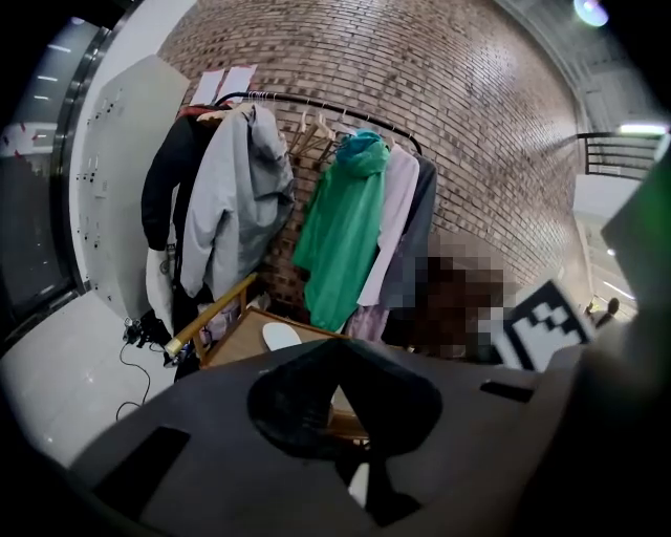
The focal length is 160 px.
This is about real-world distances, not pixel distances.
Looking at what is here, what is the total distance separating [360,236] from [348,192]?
0.160 m

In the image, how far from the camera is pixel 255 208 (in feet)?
1.865

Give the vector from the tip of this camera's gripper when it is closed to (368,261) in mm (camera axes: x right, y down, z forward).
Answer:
(94, -68, 391)

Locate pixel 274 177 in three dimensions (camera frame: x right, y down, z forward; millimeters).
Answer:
(-274, -387, 613)

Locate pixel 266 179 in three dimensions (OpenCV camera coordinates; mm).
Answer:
(-296, -366, 589)

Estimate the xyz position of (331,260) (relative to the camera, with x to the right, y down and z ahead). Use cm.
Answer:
(-1.6, -1.8, 51.0)

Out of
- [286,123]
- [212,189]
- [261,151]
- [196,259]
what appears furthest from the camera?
[286,123]

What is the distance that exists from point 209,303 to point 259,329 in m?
0.440

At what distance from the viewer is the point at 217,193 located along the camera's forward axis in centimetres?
35.7

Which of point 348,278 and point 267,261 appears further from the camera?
point 267,261

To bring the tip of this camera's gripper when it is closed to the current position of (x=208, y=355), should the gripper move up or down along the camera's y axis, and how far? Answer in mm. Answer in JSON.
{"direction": "down", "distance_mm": 187}

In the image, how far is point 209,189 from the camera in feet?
1.126

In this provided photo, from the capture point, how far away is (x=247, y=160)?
0.450 metres

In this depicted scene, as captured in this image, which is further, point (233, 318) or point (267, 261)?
point (267, 261)

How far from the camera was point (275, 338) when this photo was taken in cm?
45.7

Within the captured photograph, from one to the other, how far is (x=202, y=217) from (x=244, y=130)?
323 mm

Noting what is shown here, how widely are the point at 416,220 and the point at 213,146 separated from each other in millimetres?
655

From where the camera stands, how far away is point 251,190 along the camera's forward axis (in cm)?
51.5

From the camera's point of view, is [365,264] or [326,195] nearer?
[365,264]

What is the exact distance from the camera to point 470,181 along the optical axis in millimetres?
813

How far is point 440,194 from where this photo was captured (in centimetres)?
84.6

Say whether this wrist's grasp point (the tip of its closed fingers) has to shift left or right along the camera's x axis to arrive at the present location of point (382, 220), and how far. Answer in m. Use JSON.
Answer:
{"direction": "right", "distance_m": 0.135}

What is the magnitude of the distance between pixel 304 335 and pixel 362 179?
1.837 ft

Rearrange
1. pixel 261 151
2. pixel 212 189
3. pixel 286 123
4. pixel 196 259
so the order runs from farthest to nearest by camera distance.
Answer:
pixel 286 123 → pixel 261 151 → pixel 196 259 → pixel 212 189

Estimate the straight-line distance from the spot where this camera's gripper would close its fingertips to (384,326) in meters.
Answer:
0.624

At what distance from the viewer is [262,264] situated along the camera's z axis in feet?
3.027

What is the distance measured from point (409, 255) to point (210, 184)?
63.6cm
